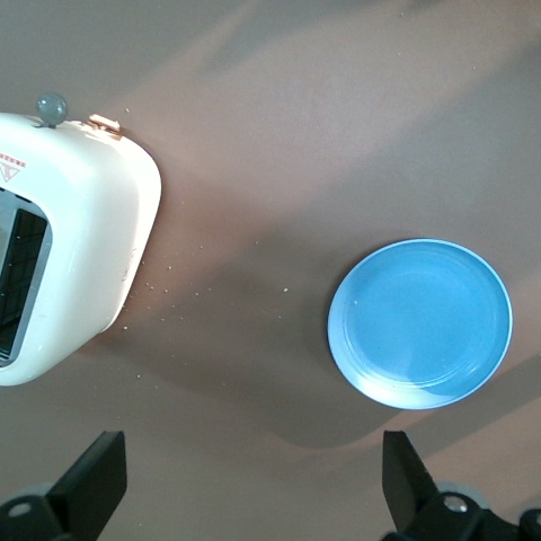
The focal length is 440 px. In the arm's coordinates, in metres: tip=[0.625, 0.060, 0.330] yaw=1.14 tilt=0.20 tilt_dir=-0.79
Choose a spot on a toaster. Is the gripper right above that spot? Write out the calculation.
Toaster: at (70, 191)
Spot straight below the gripper: (295, 249)
Gap right in the image ≈ -0.159 m
Gap up in the image ≈ 0.081 m
Image right, in the arm's axes = (cos(yaw), sin(yaw)) = (cos(1.14), sin(1.14)) = (0.418, 0.909)
Image up, in the arm's axes = (-sin(yaw), cos(yaw)) = (-0.909, 0.418)
Move = gap right × image right + gap up × image up = -0.159 × (0.418, 0.909) + 0.081 × (-0.909, 0.418) = (-0.140, -0.111) m
Target = tip + move = (0.625, 0.060) + (-0.140, -0.111) = (0.485, -0.051) m
Length of the move = √((-0.140)² + (-0.111)²) = 0.179 m
Lined up (within 0.02 m)? 0.179 ≥ 0.02, so no
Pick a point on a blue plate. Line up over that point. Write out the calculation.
Blue plate: at (420, 321)
Spot straight below the gripper: (295, 249)
Gap right in the image ≈ 0.143 m
Gap up in the image ≈ -0.084 m
Image right, in the arm's axes = (cos(yaw), sin(yaw)) = (cos(1.14), sin(1.14)) = (0.418, 0.909)
Image up, in the arm's axes = (-sin(yaw), cos(yaw)) = (-0.909, 0.418)
Move = gap right × image right + gap up × image up = 0.143 × (0.418, 0.909) + (-0.084) × (-0.909, 0.418) = (0.136, 0.095) m
Target = tip + move = (0.625, 0.060) + (0.136, 0.095) = (0.761, 0.155) m
Length of the move = √(0.136² + 0.095²) = 0.166 m
Lined up before moving (within 0.02 m)? 0.166 ≥ 0.02, so no
